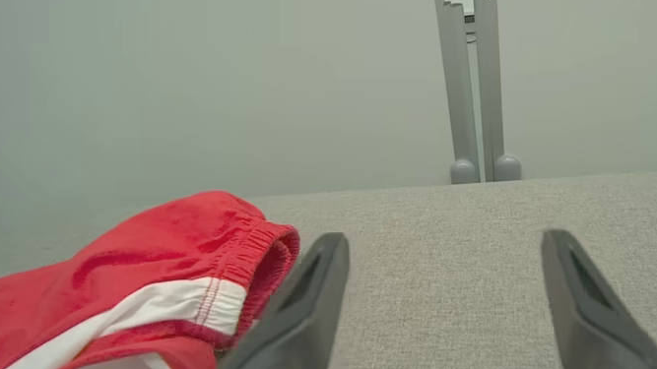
Q1. how far is it the spot at (325,27) to the spot at (360,94)
Use inches. Round it.
A1. around 4 inches

Q2. how far is it the spot at (370,335) to the spot at (577,282)
Use inches. Round it.
A2. around 8 inches

Q3. how far is it the spot at (330,41) to the spot at (338,97)
Use inches. Round it.
A3. around 3 inches

